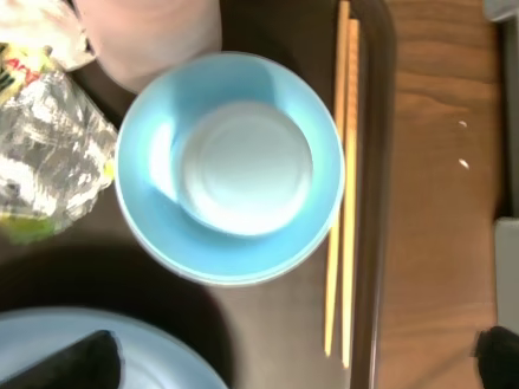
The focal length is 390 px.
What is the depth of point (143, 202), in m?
0.200
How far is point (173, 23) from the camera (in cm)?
15.5
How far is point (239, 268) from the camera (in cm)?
21.4
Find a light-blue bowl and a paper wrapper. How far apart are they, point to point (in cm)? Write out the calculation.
Light-blue bowl: at (215, 258), depth ≈ 21.7 cm
Paper wrapper: at (45, 137), depth ≈ 20.7 cm
Difference in the image plane ≈ 11.3 cm
Depth difference = 21.7 − 20.7 = 1.0 cm
Distance = √(difference in the image plane² + depth difference²) = √(11.3² + 1.0²) = 11.3 cm
